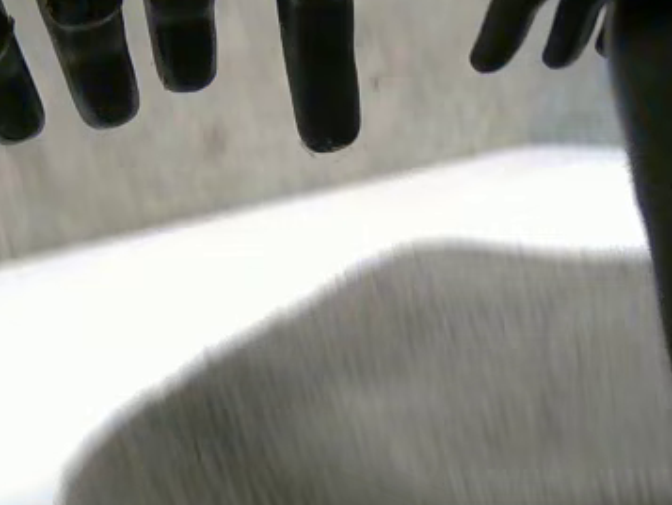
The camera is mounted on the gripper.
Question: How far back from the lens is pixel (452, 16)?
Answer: about 74.3 centimeters

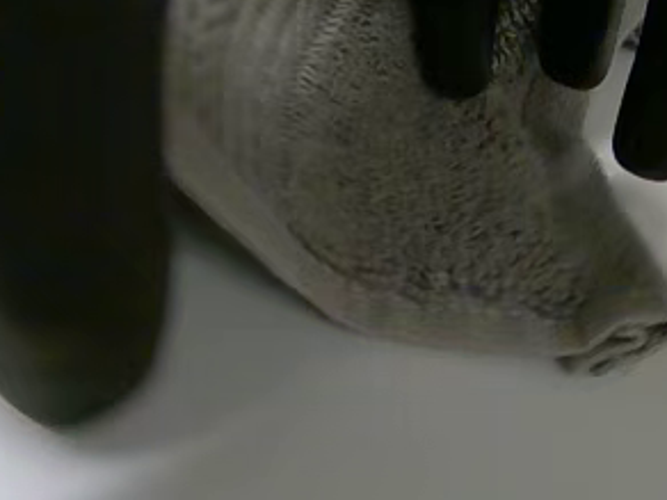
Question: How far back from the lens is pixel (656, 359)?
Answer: about 14.4 centimeters

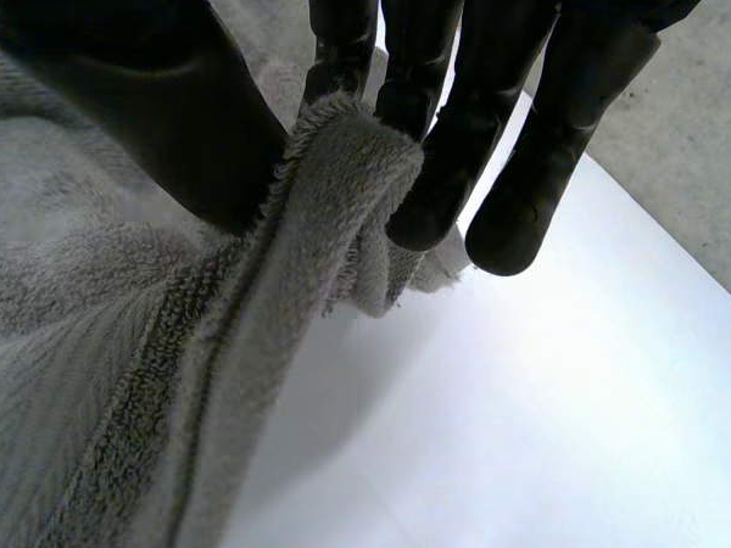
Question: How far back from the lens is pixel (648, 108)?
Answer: about 55.2 centimeters

